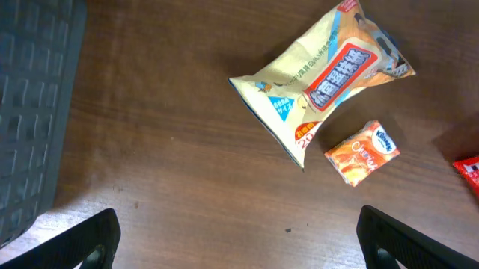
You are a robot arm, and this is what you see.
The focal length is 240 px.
Please say whether the small orange pack is too wide for gripper fingers that open to 3.1 centimetres.
Answer:
yes
where is the small orange pack at (368, 149) relative to the yellow snack bag at (343, 59) in camera left/right, up/down, forward/back terms?
Answer:
3.8 centimetres right, 10.6 centimetres down and 1.7 centimetres forward
